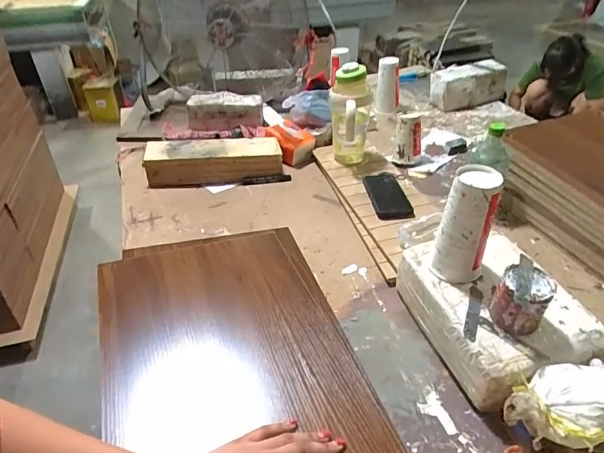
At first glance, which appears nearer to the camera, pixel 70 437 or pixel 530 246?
pixel 70 437

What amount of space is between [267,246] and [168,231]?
25.8 centimetres

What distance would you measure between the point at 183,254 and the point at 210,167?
14.74 inches

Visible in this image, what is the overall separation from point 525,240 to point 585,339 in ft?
1.196

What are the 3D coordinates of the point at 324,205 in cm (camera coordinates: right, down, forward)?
(5.7, -5.2, 104.7)

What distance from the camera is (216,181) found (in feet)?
3.703

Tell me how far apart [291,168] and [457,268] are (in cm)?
66.0

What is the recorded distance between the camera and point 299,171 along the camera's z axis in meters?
1.195

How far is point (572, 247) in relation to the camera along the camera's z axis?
2.743ft

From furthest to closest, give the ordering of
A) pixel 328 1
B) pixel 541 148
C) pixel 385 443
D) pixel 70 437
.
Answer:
pixel 328 1 > pixel 541 148 > pixel 385 443 > pixel 70 437

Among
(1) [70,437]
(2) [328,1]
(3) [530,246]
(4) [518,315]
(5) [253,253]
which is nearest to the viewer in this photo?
(1) [70,437]

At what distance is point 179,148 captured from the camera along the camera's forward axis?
3.648 ft

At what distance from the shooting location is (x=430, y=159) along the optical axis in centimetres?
123.2

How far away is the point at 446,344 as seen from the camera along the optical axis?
0.631 metres

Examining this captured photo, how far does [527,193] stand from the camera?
39.94 inches

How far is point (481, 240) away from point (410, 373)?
0.231 metres

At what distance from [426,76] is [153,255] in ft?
4.352

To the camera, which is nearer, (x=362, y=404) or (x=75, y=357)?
(x=362, y=404)

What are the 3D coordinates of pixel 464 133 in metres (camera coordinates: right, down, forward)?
(0.503, -0.287, 1.304)

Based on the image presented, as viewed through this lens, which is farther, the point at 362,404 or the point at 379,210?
the point at 379,210

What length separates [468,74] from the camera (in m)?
1.360

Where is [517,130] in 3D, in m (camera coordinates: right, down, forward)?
(0.534, -0.237, 1.041)

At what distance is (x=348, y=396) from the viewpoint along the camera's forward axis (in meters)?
0.555
